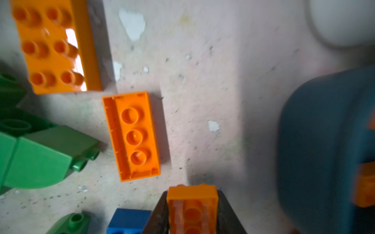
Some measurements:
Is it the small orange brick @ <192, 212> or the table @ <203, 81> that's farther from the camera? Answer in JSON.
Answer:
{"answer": "table"}
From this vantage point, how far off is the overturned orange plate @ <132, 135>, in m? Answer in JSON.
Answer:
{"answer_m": 0.106}
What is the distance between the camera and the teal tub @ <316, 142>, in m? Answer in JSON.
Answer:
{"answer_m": 0.088}
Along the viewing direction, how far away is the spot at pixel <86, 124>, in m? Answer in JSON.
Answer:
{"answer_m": 0.108}
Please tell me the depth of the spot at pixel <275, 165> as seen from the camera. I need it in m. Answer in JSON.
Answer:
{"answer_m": 0.140}
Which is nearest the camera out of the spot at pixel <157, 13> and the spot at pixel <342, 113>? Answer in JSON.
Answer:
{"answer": "spot at pixel <342, 113>"}
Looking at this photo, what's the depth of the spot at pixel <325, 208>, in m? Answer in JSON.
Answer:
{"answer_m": 0.082}
